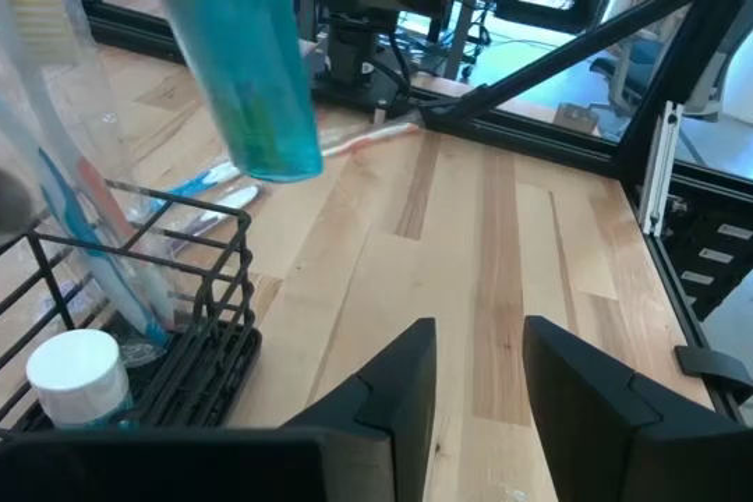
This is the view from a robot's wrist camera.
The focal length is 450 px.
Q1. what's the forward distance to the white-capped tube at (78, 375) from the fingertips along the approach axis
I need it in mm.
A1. 20

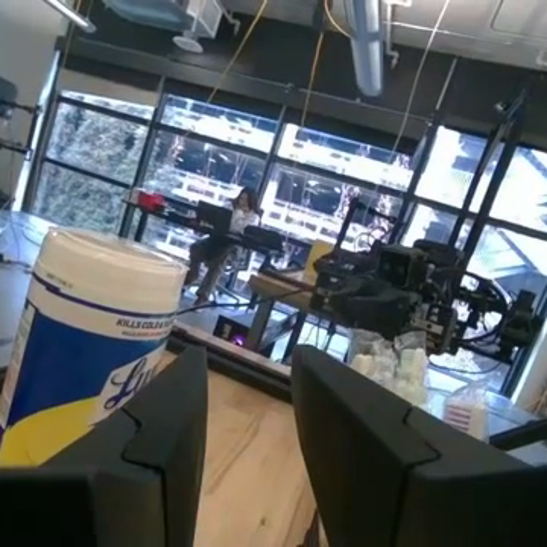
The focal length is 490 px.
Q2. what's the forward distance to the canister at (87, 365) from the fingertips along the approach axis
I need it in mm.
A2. 186

